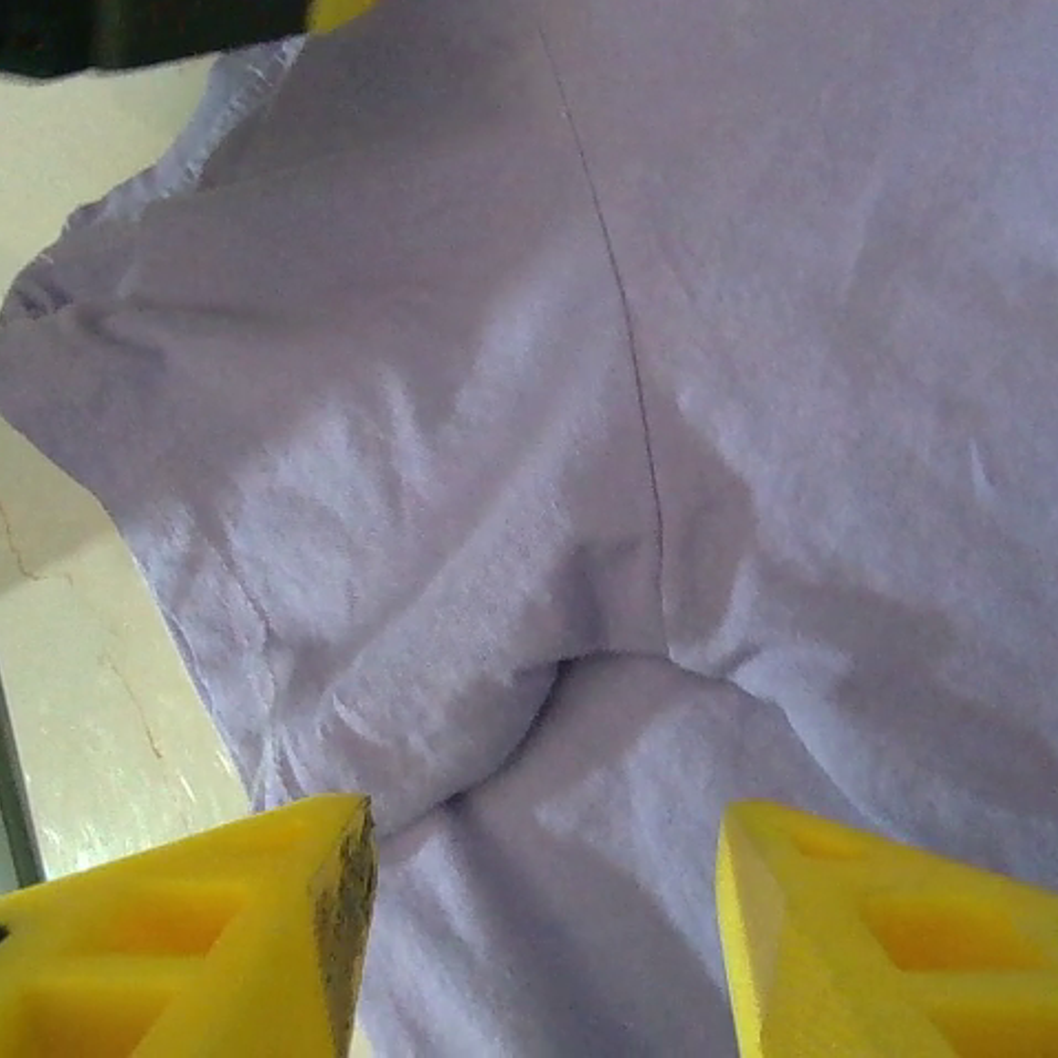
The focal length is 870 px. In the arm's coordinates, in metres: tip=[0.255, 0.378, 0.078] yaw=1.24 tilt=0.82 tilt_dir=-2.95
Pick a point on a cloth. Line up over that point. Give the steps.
Cloth: at (776, 350)
Where the gripper would land: (720, 797)
Error right in the image ≈ 0.014 m
Error up in the image ≈ 0.078 m
Image right, in the arm's axes = (cos(yaw), sin(yaw)) = (cos(1.24), sin(1.24)) = (0.325, 0.946)
Image up, in the arm's axes = (-sin(yaw), cos(yaw)) = (-0.946, 0.325)
Move = error right × image right + error up × image up = 0.014 × (0.325, 0.946) + 0.078 × (-0.946, 0.325) = (-0.069, 0.039) m
Target = tip + move = (0.255, 0.378) + (-0.069, 0.039) = (0.186, 0.417) m
Length of the move = √((-0.069)² + 0.039²) = 0.079 m
Lined up to begin with (within 0.02 m)? 0.079 ≥ 0.02, so no
